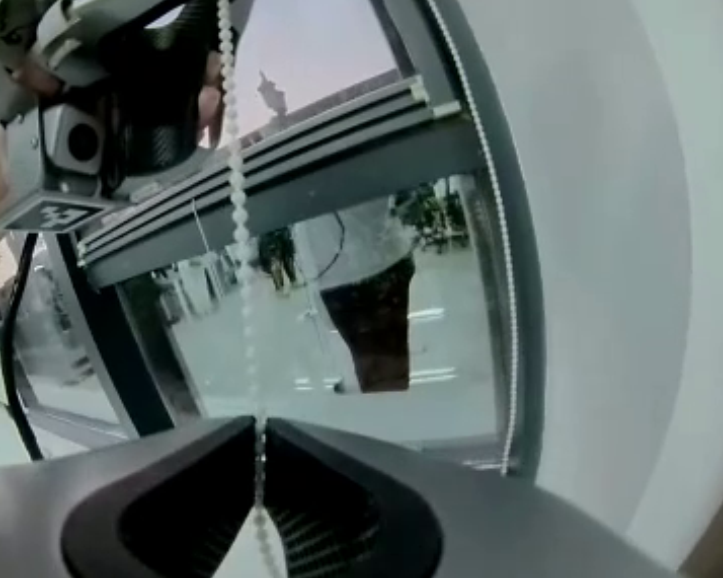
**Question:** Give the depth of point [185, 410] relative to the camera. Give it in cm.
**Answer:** 76.9 cm

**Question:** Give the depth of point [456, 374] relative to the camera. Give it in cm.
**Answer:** 62.3 cm

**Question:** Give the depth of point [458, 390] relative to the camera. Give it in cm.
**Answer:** 63.6 cm

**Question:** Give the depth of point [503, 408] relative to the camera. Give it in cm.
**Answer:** 61.5 cm

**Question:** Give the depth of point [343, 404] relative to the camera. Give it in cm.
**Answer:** 69.4 cm

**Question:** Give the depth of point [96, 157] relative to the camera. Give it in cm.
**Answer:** 10.3 cm

